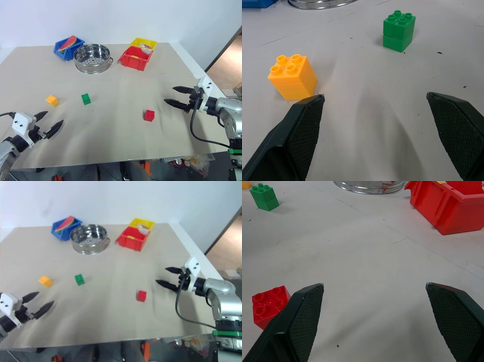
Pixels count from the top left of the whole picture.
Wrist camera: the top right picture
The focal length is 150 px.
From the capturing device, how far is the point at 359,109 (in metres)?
0.145

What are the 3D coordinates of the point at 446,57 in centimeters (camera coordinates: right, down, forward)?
(10.6, -4.3, 18.6)

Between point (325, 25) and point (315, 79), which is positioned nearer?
point (315, 79)

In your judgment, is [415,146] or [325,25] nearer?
[415,146]

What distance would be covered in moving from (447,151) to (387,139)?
0.052m

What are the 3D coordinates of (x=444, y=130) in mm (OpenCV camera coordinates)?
(45, 22, 81)

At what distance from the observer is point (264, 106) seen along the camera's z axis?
159mm

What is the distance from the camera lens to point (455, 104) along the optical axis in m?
0.073

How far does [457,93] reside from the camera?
0.479 ft

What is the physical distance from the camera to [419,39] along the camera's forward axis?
21.6 cm

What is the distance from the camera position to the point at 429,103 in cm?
10.0

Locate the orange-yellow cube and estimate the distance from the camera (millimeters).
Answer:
(292, 76), 135 millimeters

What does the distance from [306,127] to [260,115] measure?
0.114m

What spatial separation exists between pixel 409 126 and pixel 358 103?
0.174 feet

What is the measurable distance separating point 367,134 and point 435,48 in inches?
5.94

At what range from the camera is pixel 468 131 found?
6.3 centimetres

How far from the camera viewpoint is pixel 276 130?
0.198ft

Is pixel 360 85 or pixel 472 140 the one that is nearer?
pixel 472 140
